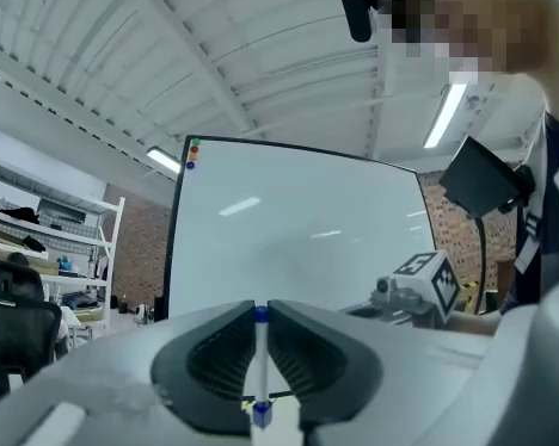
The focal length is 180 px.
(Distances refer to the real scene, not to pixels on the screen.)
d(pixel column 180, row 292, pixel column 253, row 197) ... 0.372m.
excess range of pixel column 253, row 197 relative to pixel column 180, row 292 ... 0.138m.
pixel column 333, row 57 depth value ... 1.209m.
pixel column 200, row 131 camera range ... 1.930m.
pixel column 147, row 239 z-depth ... 3.624m.
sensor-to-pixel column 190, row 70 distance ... 1.169m.
